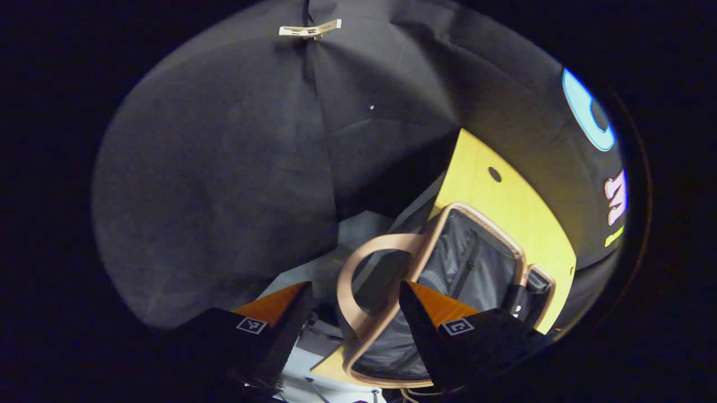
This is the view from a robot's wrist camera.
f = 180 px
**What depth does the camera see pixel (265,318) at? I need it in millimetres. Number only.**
71

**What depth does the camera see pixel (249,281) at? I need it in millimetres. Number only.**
652

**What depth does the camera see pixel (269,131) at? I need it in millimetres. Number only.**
309

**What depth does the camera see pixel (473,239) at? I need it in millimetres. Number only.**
224

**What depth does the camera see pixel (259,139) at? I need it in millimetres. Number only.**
306

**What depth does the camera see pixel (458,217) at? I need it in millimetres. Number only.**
228

